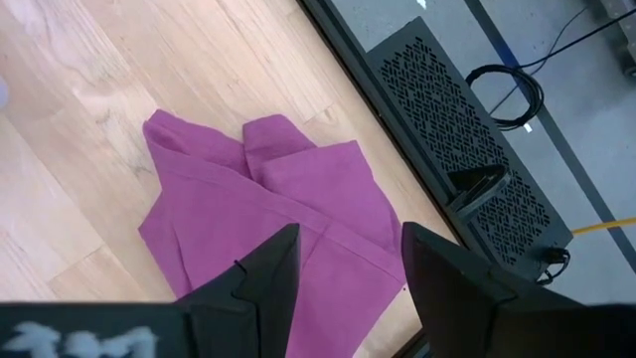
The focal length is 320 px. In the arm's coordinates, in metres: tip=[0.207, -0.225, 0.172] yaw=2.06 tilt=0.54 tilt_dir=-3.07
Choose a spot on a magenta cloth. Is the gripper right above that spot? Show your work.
Magenta cloth: at (268, 219)
Where the gripper would land: (284, 227)
Offset right in the image ~ -0.016 m
Offset up in the image ~ 0.008 m
Image right, in the arm's axes = (cos(yaw), sin(yaw)) = (cos(2.06), sin(2.06)) = (-0.470, 0.883)
Image up, in the arm's axes = (-sin(yaw), cos(yaw)) = (-0.883, -0.470)
Move = offset right * image right + offset up * image up = -0.016 * (-0.470, 0.883) + 0.008 * (-0.883, -0.470) = (0.000, -0.018) m
New position = tip + move = (0.207, -0.225) + (0.000, -0.018) = (0.207, -0.243) m
Distance to move = sqrt(0.000**2 + (-0.018)**2) = 0.018 m
Lined up (within 0.02 m)? 0.018 < 0.02, so yes
